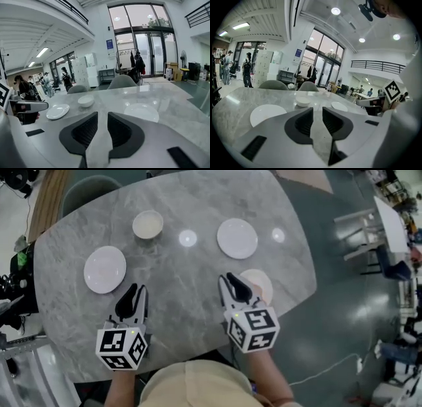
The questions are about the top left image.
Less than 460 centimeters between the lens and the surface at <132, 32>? Yes
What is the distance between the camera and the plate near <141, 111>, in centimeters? About 25.5 centimeters
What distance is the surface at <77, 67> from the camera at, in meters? About 3.028 meters
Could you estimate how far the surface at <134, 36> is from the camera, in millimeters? About 2536 millimeters
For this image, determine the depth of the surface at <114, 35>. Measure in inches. About 100.0 inches
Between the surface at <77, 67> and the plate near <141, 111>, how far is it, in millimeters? About 3362 millimeters
